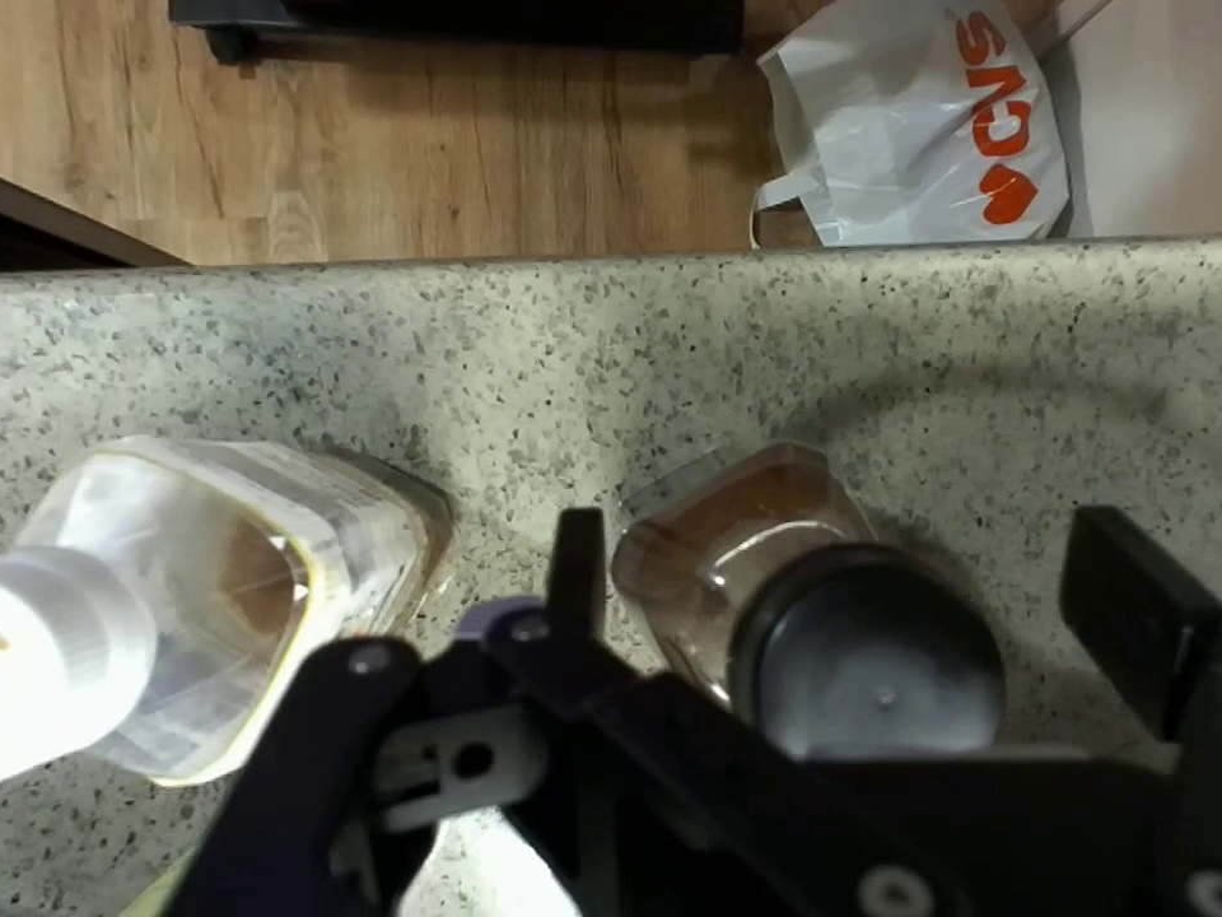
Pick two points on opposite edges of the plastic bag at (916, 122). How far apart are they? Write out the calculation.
Actual size ≈ 30.0 cm
Endpoints: (774, 122), (1054, 122)
Apparent size = 1054 − 774 = 280 px
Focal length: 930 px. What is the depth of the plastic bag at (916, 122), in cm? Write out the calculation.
Distance from the camera = focal length × actual size ÷ apparent size = 930 × 30.0 ÷ 280 = 99.6 cm
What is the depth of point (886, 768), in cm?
9.6
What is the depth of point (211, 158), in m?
1.15
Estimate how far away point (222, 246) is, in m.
1.15
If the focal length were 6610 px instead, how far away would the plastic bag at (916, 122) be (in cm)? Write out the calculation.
Distance from the camera = focal length × actual size ÷ apparent size = 6610 × 30.0 ÷ 280 = 708.2 cm
